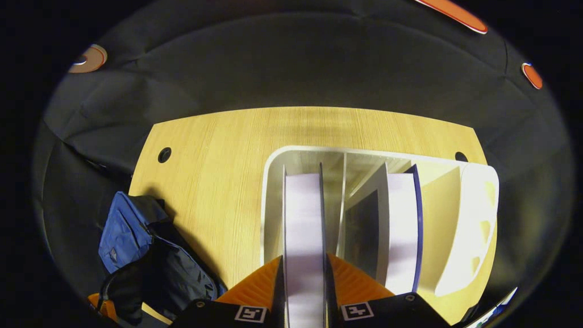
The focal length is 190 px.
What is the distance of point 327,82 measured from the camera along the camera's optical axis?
335 millimetres

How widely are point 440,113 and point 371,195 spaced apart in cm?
43.2

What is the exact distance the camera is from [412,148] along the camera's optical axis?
380mm

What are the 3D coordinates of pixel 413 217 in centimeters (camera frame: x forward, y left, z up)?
(11.3, -9.4, -4.4)

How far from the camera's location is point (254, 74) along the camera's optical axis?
31.6 centimetres

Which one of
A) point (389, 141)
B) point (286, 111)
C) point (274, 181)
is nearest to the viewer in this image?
point (274, 181)

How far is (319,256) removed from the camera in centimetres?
12.6

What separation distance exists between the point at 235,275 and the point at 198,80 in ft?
1.574

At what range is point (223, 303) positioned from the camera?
2.41 inches

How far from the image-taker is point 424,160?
18.5cm

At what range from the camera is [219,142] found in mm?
446

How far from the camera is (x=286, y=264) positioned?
0.125 meters

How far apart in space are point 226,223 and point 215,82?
0.347 metres

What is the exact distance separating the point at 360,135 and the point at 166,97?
50.4 centimetres

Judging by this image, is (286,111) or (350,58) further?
(286,111)

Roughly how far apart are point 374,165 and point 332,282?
0.168 metres

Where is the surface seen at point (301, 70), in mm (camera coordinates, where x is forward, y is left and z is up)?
(299, -16, 198)

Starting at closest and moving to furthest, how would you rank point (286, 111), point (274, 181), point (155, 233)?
point (274, 181) < point (155, 233) < point (286, 111)

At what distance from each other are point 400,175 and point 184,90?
45.6cm

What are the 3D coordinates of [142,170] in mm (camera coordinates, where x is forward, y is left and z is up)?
(461, 495, -6)

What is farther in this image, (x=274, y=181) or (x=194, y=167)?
(x=194, y=167)

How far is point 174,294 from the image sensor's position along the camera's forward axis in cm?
28.5

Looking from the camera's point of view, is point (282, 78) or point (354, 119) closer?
point (282, 78)
